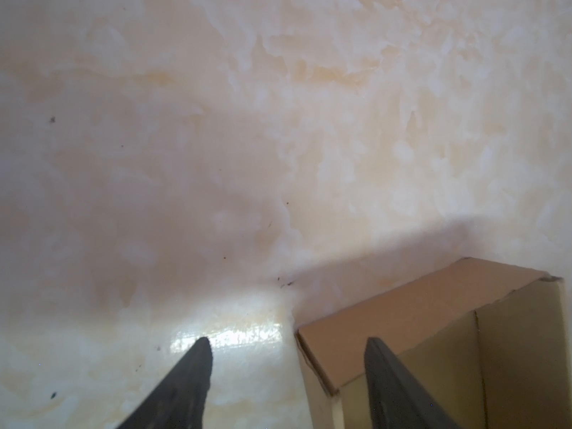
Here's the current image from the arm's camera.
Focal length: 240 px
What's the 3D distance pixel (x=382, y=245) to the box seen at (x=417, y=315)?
1.8 inches

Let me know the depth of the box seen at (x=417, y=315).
5.5 inches

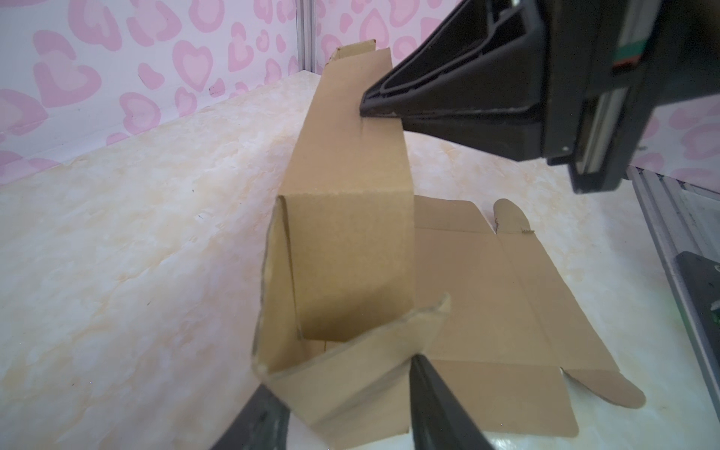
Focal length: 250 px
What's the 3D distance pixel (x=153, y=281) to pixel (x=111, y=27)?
13.9 inches

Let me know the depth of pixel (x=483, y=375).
7.8 inches

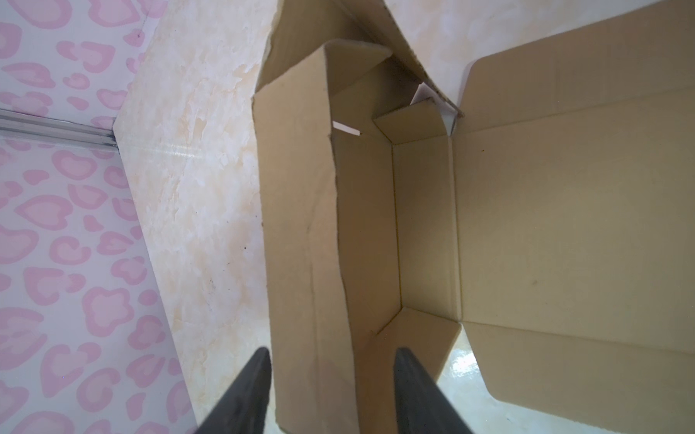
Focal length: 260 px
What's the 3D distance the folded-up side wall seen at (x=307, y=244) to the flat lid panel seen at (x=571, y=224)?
7.5 inches

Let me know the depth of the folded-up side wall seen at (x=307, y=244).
3.9 inches

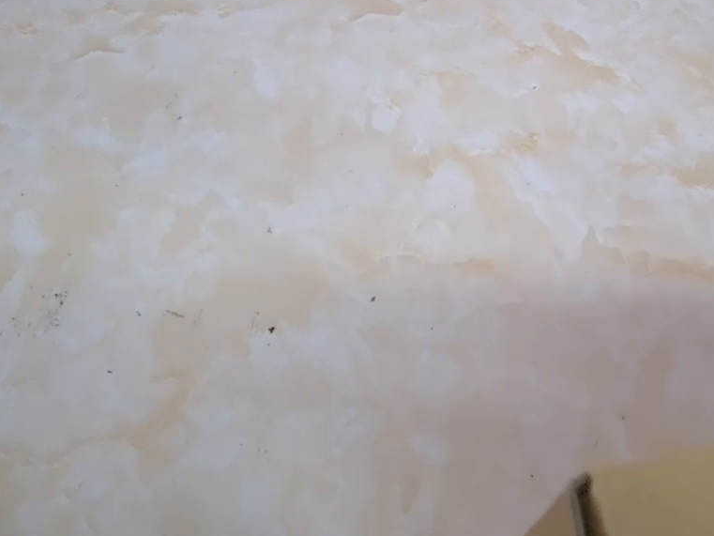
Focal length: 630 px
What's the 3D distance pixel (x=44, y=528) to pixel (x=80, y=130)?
7.3 inches

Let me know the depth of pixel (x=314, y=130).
13.4 inches

